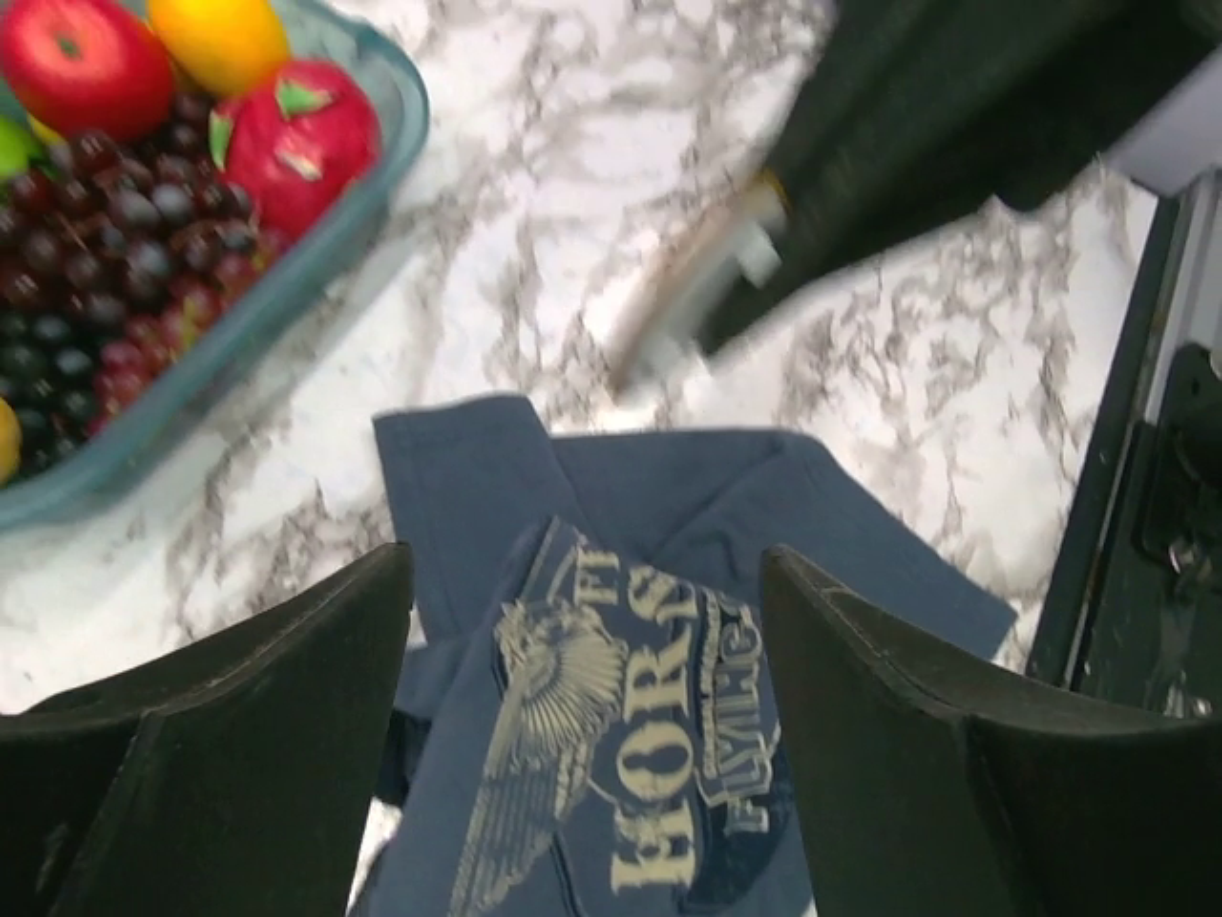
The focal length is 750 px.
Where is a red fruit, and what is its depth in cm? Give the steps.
Position in the image: (298, 138)
Endpoints: (257, 88), (340, 192)
Apparent size = sqrt((340 - 257)**2 + (192 - 88)**2) = 133 px
Actual size ~ 6.8 cm
Depth = focal length * actual size / apparent size = 750 * 6.8 / 133 = 38.3 cm
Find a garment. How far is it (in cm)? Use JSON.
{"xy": [558, 782], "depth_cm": 32.0}
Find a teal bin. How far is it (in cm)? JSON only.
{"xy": [104, 469], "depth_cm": 32.8}
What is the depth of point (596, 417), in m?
0.470
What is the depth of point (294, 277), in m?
0.377
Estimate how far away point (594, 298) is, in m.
0.503
